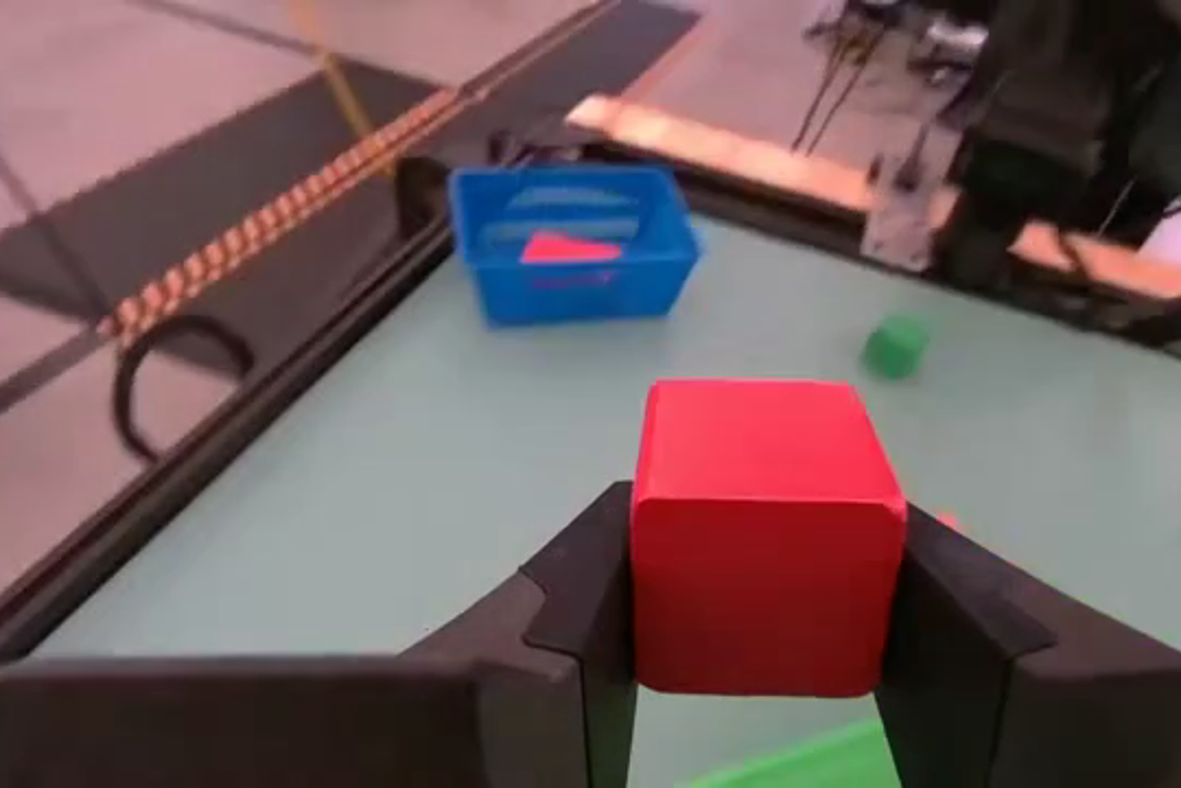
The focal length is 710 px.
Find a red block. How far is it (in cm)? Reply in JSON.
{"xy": [768, 515], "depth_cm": 7.9}
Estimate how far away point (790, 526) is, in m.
0.079
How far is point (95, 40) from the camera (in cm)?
239.0
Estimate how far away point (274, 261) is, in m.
1.741
